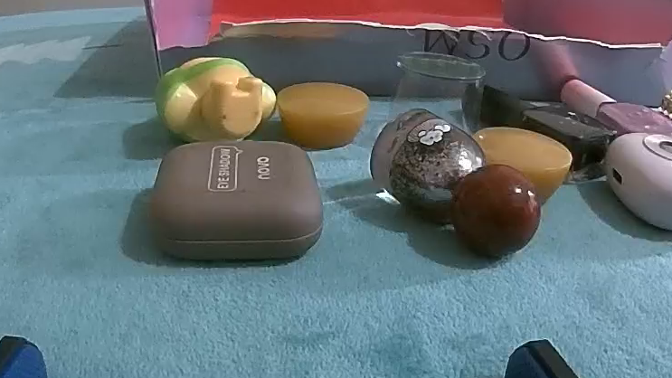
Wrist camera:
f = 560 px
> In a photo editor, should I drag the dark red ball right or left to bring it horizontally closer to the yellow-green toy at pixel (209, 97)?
left
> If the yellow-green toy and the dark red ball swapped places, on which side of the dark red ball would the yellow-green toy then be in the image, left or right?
right
